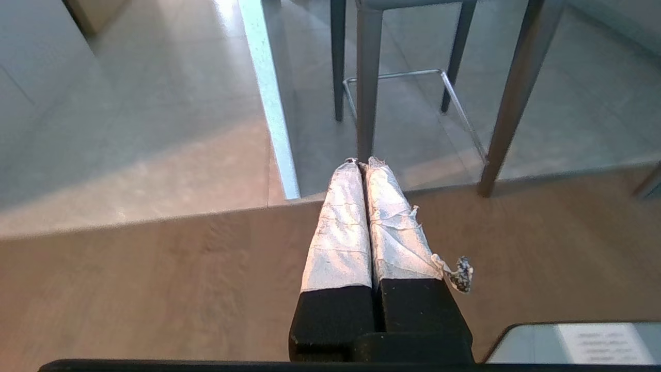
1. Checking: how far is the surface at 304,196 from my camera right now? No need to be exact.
~101 centimetres
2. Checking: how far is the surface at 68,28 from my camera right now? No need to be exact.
~158 centimetres
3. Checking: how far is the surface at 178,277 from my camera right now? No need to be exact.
~85 centimetres
